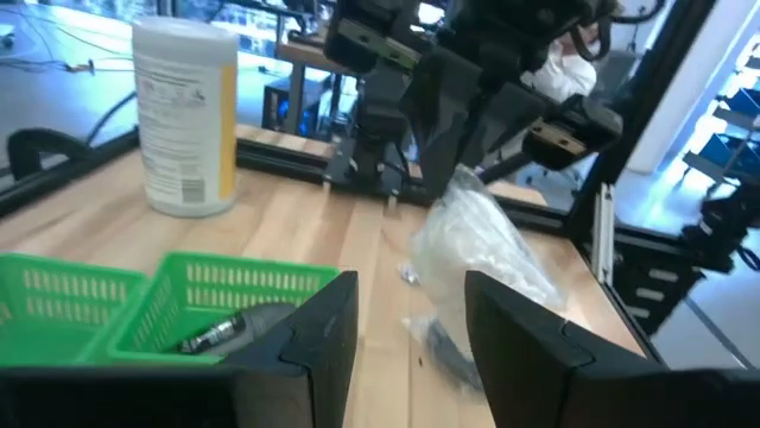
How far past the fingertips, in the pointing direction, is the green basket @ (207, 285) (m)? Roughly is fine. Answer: Around 0.21 metres
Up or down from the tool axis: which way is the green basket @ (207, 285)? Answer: Down
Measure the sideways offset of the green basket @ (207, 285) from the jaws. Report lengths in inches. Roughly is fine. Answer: 7 inches to the left
